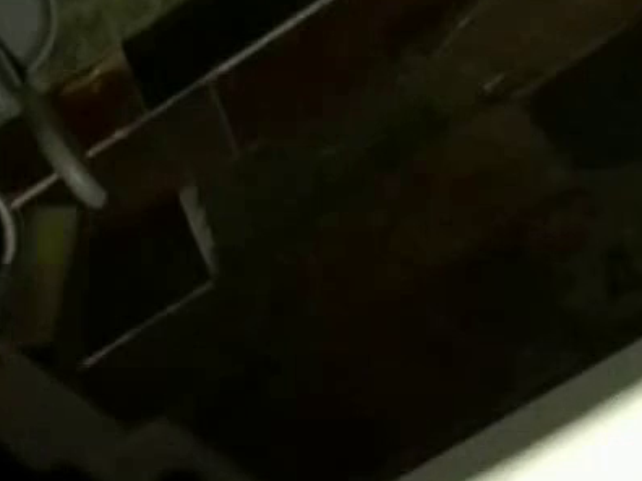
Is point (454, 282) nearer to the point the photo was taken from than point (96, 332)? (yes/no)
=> yes
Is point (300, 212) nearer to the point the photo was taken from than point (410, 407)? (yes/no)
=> no
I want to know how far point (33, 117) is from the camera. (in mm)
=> Roughly 395mm.
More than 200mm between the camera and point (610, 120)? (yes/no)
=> yes
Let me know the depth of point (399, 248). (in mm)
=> Its depth is about 404mm.
